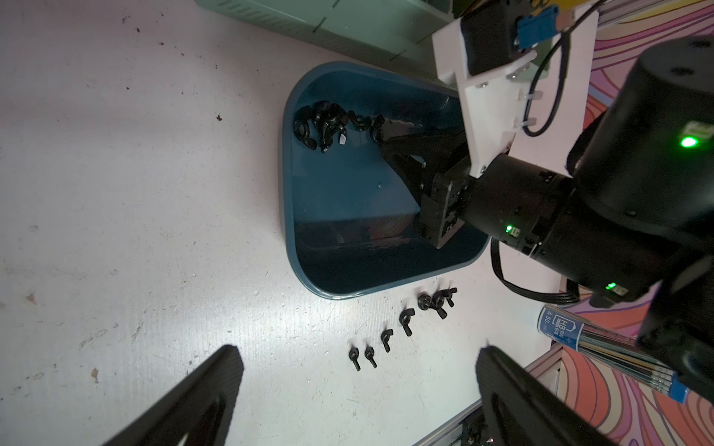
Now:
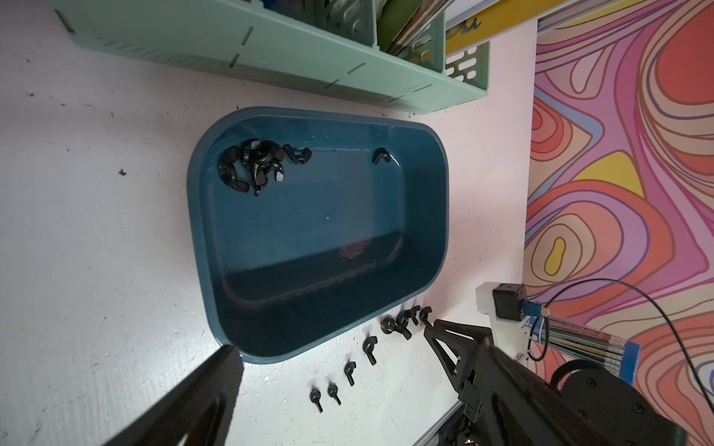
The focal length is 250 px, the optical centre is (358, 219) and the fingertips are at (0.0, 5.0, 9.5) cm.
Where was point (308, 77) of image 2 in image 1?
[378, 46]
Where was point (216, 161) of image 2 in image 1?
[292, 117]
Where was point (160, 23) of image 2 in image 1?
out of view
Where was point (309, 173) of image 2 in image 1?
[368, 141]
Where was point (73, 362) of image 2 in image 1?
[168, 275]
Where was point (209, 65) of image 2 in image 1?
[296, 29]
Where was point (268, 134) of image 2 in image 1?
[338, 98]
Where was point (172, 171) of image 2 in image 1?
[256, 122]
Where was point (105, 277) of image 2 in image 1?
[198, 207]
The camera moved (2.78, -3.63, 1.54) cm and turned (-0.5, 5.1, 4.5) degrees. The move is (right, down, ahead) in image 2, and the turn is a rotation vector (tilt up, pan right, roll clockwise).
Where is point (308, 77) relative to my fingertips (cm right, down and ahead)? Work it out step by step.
Same point in image 1: (378, 46)
Lens distortion: small
Corrected for the turn = (378, 46) rotated by (0.5, -5.1, -4.5) degrees = (342, 43)
Parallax in x = 342 - 308 = 34 px
Pixels from centre = 342 - 358 = -16 px
Depth = (focal length × move right - pixels from centre × move ahead) / parallax = (250 × 2.78 - (-16) × 1.54) / 34 = (695 - (-24.64)) / 34 = 719.64 / 34 = 21.2 cm
Right of the camera ≈ -4.2 cm
Down from the camera ≈ -11.3 cm
Offset = (right, down, depth) - fingertips = (-4.2, -11.3, 21.2) - (0.0, 5.0, 9.5) = (-4.2, -16.3, 11.7) cm
Between the fingers? no
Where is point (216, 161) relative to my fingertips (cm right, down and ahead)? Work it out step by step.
Same point in image 1: (292, 117)
Lens distortion: small
Corrected for the turn = (292, 117) rotated by (0.5, -5.1, -4.5) degrees = (259, 118)
Parallax in x = 259 - 216 = 43 px
Pixels from centre = 259 - 358 = -99 px
Depth = (focal length × move right - pixels from centre × move ahead) / parallax = (250 × 2.78 - (-99) × 1.54) / 43 = (695 - (-152.46)) / 43 = 847.46 / 43 = 19.7 cm
Right of the camera ≈ -11.2 cm
Down from the camera ≈ -4.3 cm
Offset = (right, down, depth) - fingertips = (-11.2, -4.3, 19.7) - (0.0, 5.0, 9.5) = (-11.2, -9.3, 10.2) cm
Between the fingers? no
